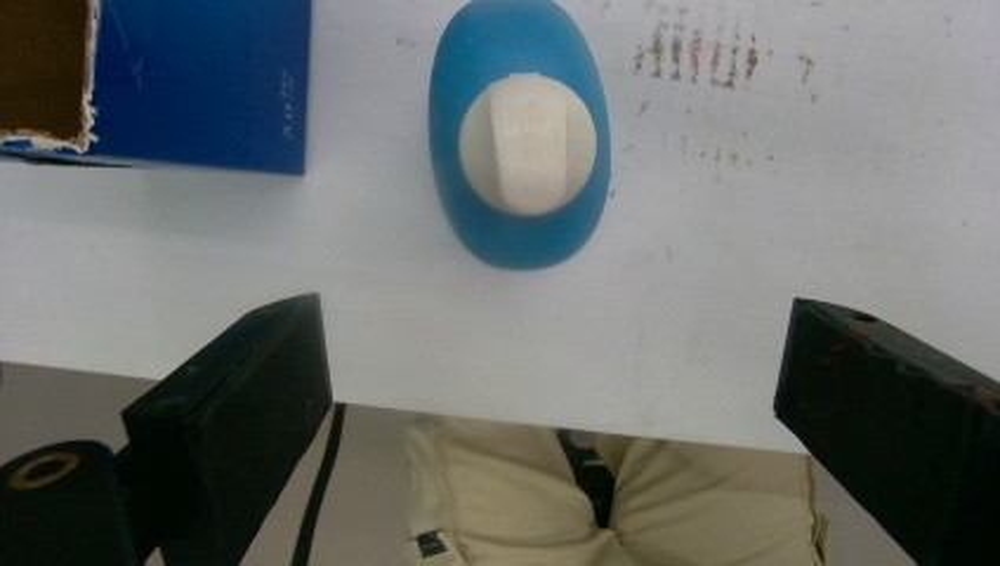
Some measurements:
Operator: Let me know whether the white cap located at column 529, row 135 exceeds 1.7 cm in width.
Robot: Yes
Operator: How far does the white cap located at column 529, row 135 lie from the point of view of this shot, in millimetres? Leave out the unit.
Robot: 113
